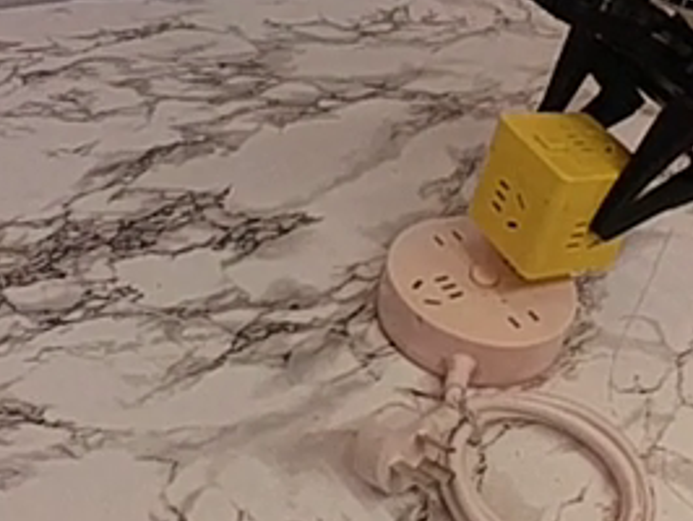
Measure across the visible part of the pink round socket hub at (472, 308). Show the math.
Real size ~ 9.6 cm
Endpoints: (389, 258), (554, 358)
Apparent size = sqrt((554 - 389)**2 + (358 - 258)**2) = 193 px
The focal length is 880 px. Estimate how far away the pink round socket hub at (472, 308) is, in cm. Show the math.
Distance = focal length * real size / apparent size = 880 * 9.6 / 193 = 43.8 cm
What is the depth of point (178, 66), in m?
0.61
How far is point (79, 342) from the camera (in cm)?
37.7
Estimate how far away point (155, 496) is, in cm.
32.2
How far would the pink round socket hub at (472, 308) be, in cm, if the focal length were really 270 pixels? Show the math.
Distance = focal length * real size / apparent size = 270 * 9.6 / 193 = 13.4 cm
